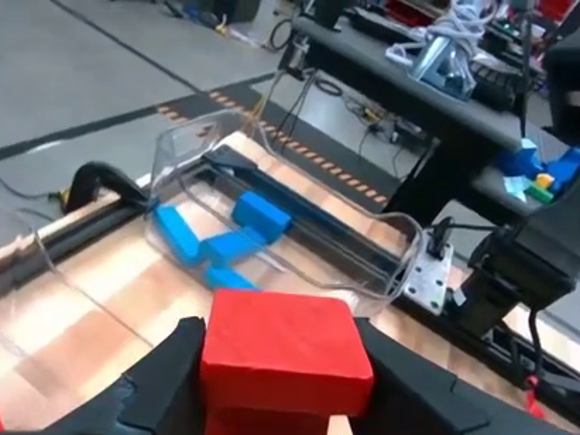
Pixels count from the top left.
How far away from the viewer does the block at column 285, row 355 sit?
approx. 0.084 meters
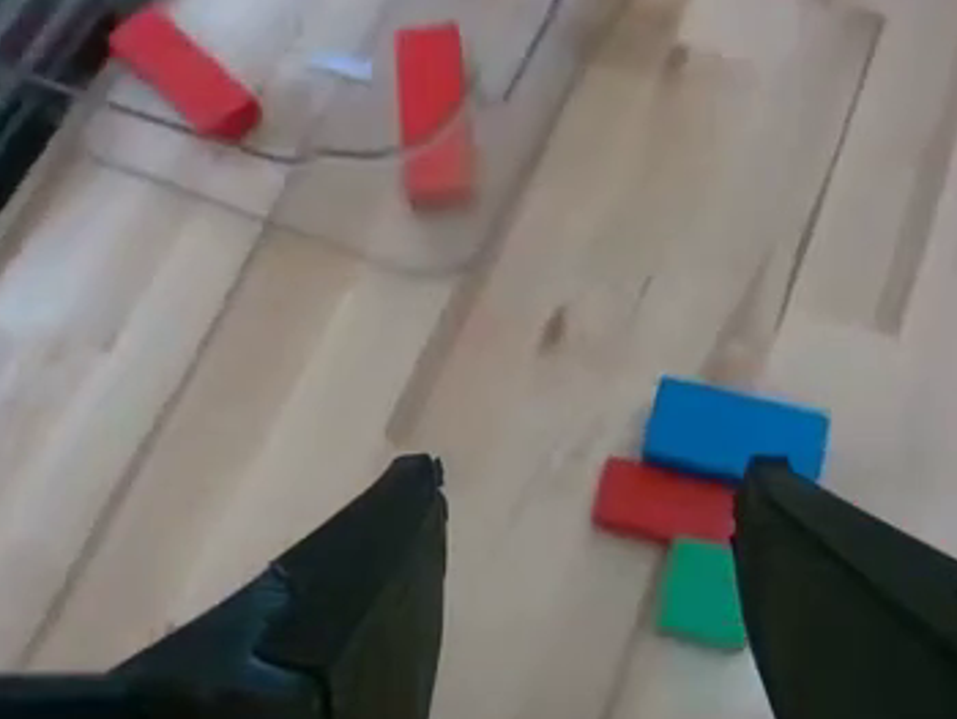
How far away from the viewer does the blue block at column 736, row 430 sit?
approx. 0.307 meters
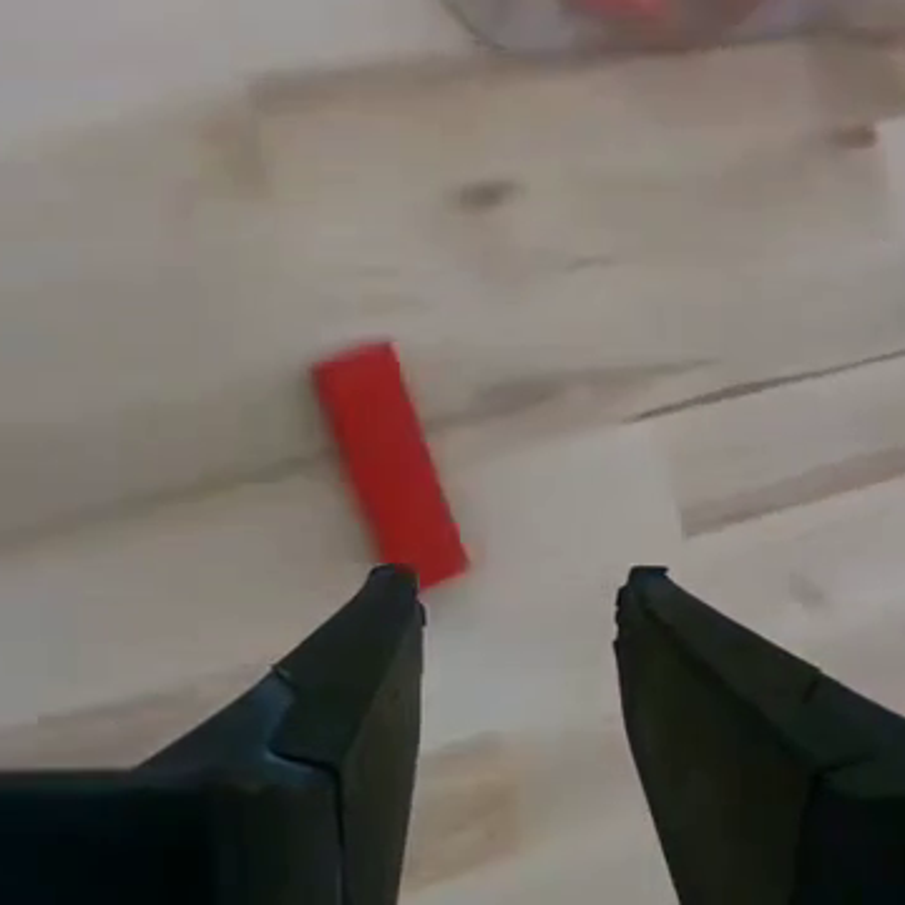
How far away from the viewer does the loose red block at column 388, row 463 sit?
approx. 0.244 meters
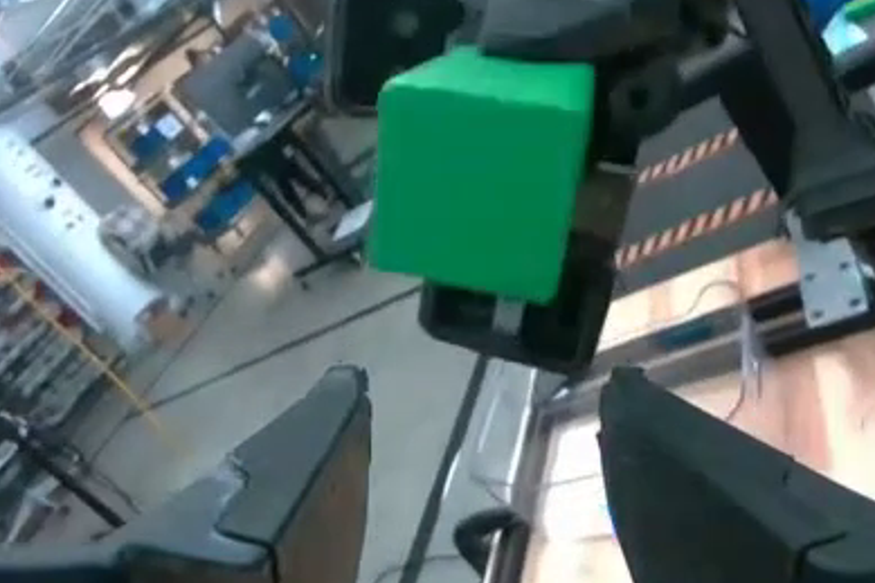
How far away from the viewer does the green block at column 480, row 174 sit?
approx. 0.102 meters
